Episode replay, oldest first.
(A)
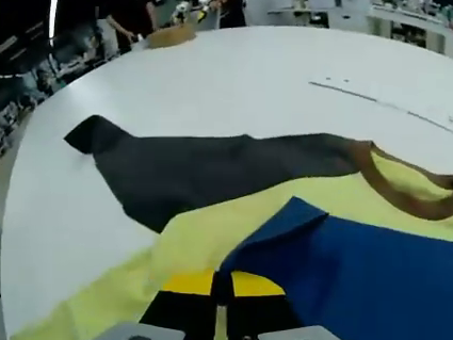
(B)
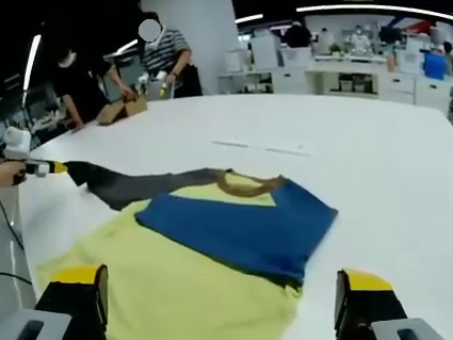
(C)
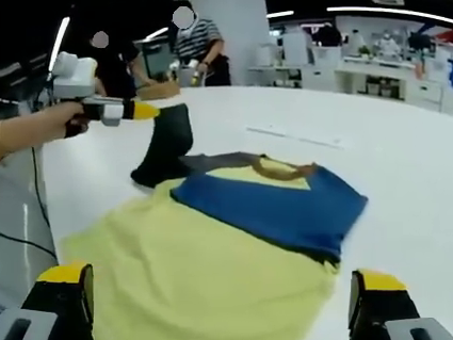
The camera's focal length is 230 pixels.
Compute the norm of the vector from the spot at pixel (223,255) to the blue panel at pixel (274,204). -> 11.3 cm.
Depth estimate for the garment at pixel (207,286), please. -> 22.8 cm.
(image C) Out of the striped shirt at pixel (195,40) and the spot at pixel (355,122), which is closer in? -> The spot at pixel (355,122).
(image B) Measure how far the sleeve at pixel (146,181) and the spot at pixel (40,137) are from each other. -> 481.2 cm.
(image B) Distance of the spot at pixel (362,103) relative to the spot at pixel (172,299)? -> 93.0 cm.
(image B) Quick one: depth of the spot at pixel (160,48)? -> 159.3 cm.
